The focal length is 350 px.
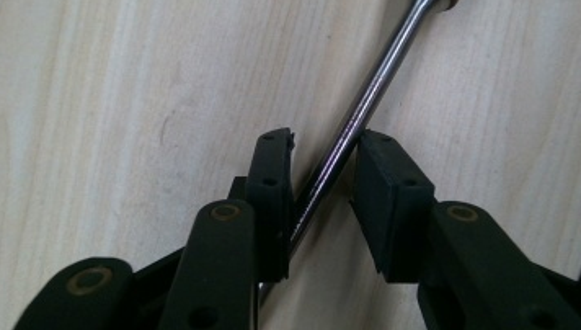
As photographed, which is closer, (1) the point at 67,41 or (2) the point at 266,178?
(2) the point at 266,178

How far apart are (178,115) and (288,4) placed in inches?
2.05

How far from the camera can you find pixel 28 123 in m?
0.123

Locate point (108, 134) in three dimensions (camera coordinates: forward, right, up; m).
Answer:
(0.120, -0.061, 0.010)

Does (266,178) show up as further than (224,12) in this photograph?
No

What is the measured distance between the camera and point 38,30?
12.5cm

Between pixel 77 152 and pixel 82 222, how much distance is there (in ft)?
0.078

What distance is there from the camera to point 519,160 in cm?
10.8

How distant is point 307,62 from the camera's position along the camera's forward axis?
11.5 cm

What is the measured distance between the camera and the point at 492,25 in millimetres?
110

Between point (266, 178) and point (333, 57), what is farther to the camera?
point (333, 57)

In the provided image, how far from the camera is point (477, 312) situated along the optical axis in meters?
0.053

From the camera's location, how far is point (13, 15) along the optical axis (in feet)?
0.413

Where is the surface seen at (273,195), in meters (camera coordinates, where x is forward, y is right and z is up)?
(0.077, -0.004, -0.006)

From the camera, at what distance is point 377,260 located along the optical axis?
0.272 feet

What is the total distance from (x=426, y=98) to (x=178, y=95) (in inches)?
3.20

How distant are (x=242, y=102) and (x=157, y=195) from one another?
0.136ft

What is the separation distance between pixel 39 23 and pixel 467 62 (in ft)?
0.481

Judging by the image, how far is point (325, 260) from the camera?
111 mm

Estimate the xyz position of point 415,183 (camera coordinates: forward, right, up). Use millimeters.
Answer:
(75, 27, -4)

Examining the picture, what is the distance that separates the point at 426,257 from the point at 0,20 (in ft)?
0.521
